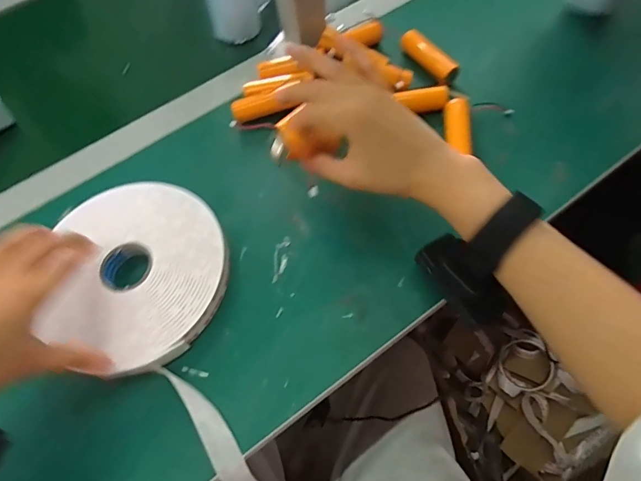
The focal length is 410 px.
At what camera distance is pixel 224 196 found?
1.281ft

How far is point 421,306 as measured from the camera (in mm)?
322

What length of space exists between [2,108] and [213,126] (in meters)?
0.225

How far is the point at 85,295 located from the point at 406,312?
9.94 inches

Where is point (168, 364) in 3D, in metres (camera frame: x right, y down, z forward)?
(-0.116, 0.095, 0.315)

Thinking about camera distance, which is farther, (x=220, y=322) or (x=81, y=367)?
(x=220, y=322)

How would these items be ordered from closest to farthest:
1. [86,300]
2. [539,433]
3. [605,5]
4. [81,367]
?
[81,367]
[86,300]
[605,5]
[539,433]

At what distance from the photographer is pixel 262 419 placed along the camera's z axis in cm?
29.7

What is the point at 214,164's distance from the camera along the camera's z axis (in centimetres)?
40.8

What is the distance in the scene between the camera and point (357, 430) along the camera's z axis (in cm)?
55.9

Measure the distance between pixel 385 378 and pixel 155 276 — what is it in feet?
1.279

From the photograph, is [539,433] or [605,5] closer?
[605,5]

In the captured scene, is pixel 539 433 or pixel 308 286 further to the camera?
pixel 539 433

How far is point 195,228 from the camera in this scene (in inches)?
13.65

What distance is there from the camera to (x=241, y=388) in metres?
0.308

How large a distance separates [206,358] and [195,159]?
0.652 feet

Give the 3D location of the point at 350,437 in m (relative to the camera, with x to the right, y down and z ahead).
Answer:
(0.041, 0.267, 0.558)

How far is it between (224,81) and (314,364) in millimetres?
330

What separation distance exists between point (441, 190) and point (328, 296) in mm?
125

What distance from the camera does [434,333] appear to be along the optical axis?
77.3cm

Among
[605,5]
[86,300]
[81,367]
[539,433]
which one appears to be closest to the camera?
[81,367]

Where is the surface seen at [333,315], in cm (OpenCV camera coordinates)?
(1.0, 5.9, 32.7)

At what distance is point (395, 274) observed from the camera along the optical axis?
0.336 meters
